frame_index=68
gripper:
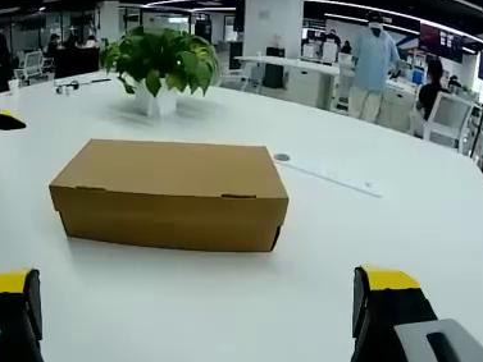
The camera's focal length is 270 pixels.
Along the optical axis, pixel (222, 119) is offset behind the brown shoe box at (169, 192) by 54.7 centimetres.
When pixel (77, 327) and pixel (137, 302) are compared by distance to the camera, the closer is pixel (77, 327).
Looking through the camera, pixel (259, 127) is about 80.6 centimetres away.
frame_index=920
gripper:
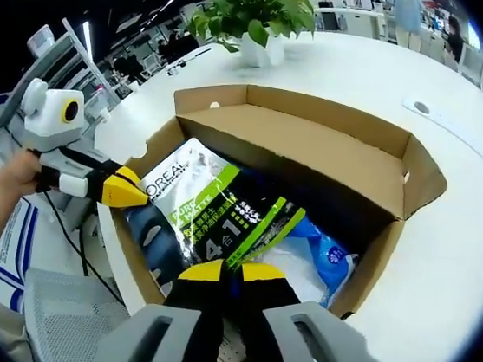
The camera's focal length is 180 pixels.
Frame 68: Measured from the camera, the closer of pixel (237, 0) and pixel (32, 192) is pixel (32, 192).
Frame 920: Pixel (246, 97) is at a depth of 33.1 centimetres.
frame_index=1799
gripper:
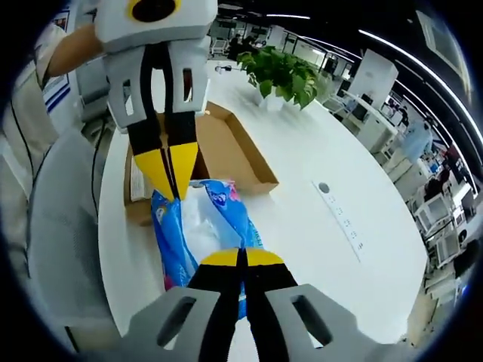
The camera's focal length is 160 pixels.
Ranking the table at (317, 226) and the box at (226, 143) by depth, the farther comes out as the box.
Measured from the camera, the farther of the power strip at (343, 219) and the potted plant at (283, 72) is the potted plant.
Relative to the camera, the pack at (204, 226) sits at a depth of 12.9 centimetres.
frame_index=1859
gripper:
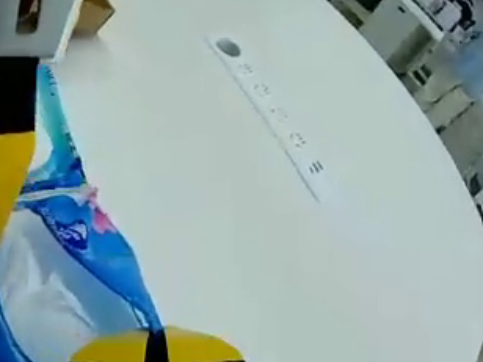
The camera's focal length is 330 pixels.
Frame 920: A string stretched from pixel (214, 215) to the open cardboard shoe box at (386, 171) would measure 16.3 centimetres.
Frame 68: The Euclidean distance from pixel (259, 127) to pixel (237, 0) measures 575.1 centimetres.
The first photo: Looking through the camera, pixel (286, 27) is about 499.7 centimetres away.
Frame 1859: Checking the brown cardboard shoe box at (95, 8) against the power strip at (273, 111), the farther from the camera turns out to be the power strip.
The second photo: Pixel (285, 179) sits 15.5 centimetres from the camera.
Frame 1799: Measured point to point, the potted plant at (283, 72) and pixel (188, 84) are 55.0 centimetres apart.
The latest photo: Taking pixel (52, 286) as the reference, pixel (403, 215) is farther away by 37.3 centimetres.
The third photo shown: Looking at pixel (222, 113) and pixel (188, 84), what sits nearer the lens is pixel (188, 84).
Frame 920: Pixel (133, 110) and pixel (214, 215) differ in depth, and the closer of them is pixel (214, 215).
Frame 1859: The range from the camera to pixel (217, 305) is 26.1 centimetres.
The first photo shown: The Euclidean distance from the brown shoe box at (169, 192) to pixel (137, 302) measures 13.3 centimetres.
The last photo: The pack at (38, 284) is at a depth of 10.3 centimetres.
